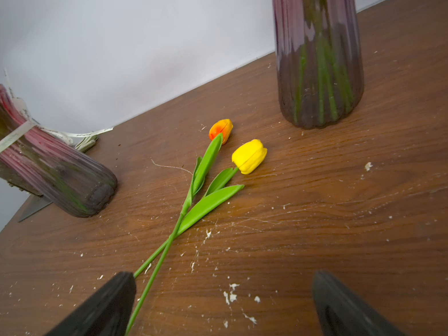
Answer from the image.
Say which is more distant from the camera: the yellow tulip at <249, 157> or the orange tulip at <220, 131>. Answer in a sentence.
Ranking the yellow tulip at <249, 157> and the orange tulip at <220, 131> by depth, the farther comes out as the orange tulip.
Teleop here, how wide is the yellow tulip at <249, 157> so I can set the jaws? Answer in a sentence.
From the image, the width of the yellow tulip at <249, 157> is estimated at 4.3 cm.
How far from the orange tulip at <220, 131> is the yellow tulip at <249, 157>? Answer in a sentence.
As the crow flies, the yellow tulip at <249, 157> to the orange tulip at <220, 131> is 9.5 cm.
